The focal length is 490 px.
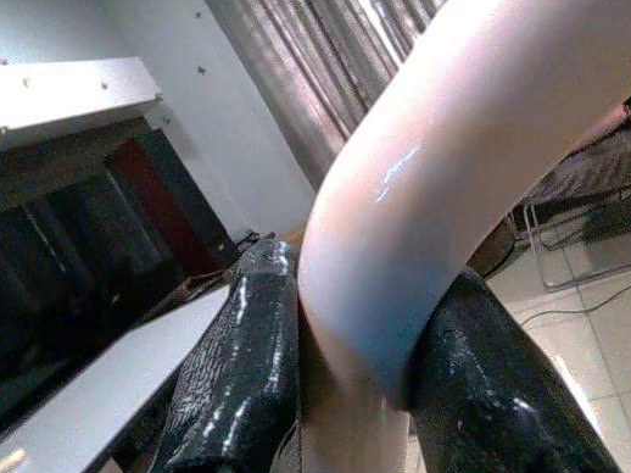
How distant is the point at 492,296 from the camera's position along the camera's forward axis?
0.08 metres

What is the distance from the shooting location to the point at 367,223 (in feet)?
0.21

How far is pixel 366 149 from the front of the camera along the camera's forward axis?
6.5 cm

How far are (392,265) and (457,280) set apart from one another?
14 mm

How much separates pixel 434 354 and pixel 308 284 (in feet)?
0.07

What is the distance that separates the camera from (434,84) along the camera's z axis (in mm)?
61

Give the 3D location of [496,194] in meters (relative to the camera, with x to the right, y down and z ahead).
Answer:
(0.023, -0.005, 0.063)

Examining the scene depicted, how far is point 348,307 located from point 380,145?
2.2 cm

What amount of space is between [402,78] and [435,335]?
3.5 centimetres

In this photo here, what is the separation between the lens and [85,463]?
2.582ft

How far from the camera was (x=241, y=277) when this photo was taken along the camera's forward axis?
73mm

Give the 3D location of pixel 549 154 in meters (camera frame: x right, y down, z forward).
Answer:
(0.029, -0.010, 0.061)

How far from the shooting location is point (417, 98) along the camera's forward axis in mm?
62

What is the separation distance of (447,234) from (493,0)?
0.03 meters

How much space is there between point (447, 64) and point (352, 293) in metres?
0.03

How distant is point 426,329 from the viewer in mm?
70

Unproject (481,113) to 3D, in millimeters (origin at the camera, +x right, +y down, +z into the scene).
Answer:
(20, -15, 59)

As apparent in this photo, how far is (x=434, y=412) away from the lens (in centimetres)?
6.7
